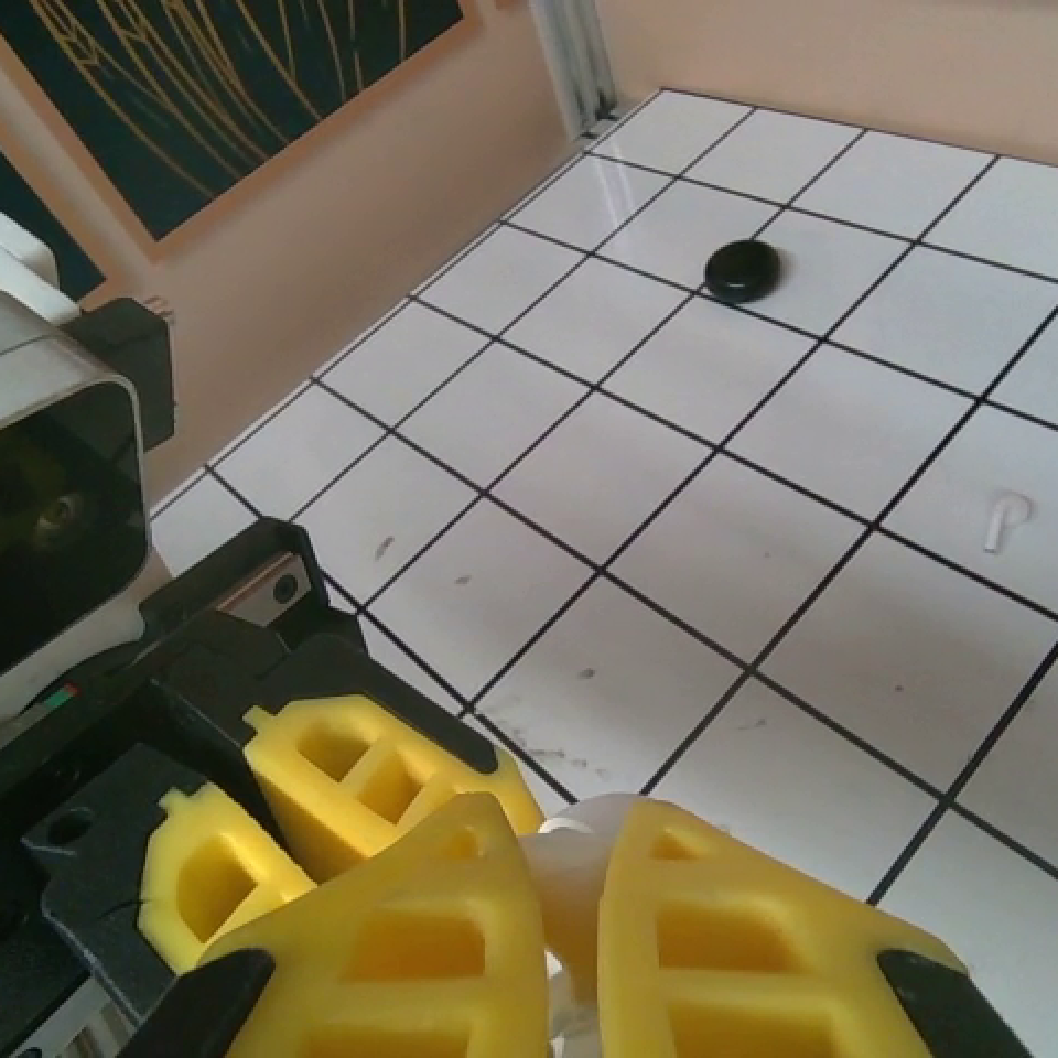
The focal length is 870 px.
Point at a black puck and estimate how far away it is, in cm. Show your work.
Location: (741, 270)
Edges: (706, 272), (779, 272)
Apparent span = 779 - 706 = 73 px
Real span ≈ 4.6 cm
Distance = focal length · real span / apparent span = 870 · 4.6 / 73 = 54.8 cm
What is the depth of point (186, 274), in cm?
63.0
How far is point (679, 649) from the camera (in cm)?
42.9
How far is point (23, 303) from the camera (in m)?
0.11
